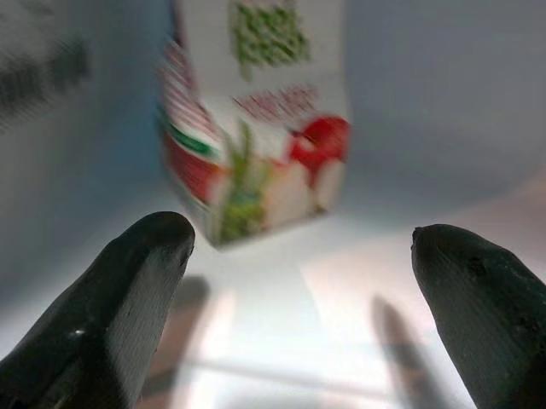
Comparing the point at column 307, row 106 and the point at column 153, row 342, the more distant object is the point at column 307, row 106.
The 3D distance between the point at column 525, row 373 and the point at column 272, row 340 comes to 7.5cm.
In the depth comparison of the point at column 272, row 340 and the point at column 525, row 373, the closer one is the point at column 525, row 373.
